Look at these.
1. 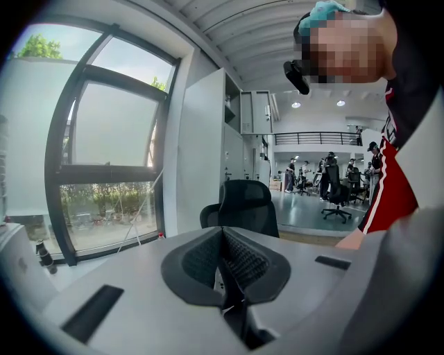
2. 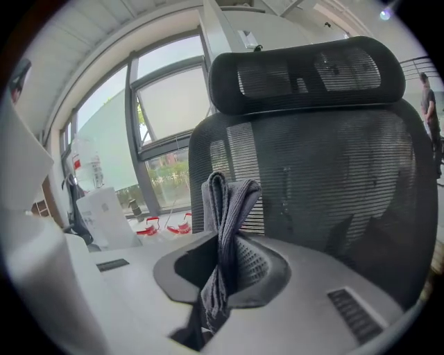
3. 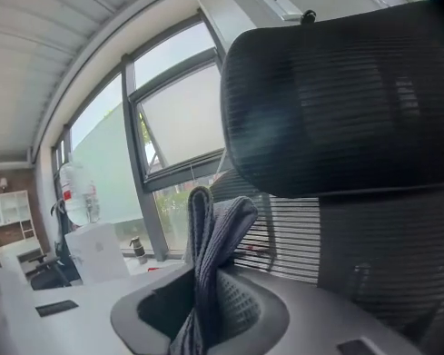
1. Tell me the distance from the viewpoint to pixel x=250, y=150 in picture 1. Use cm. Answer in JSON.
{"result_cm": 100.2}
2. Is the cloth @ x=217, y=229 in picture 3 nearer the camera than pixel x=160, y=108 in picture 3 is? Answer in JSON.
{"result": true}
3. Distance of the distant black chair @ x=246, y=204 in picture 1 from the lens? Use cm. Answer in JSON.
{"result_cm": 58.6}
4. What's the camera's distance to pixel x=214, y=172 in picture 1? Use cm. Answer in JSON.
{"result_cm": 59.2}
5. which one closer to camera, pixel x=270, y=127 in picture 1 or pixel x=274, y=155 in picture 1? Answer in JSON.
{"result": "pixel x=270, y=127 in picture 1"}
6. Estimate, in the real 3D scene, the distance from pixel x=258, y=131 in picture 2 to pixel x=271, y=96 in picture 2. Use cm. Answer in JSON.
{"result_cm": 6.2}
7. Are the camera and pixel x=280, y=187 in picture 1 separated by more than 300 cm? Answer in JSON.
{"result": true}
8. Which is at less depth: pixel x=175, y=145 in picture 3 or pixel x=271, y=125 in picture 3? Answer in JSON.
{"result": "pixel x=271, y=125 in picture 3"}
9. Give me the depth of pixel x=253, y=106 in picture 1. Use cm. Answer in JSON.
{"result_cm": 77.3}
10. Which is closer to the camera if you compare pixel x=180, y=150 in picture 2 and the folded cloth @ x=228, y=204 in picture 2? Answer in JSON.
{"result": "folded cloth @ x=228, y=204 in picture 2"}
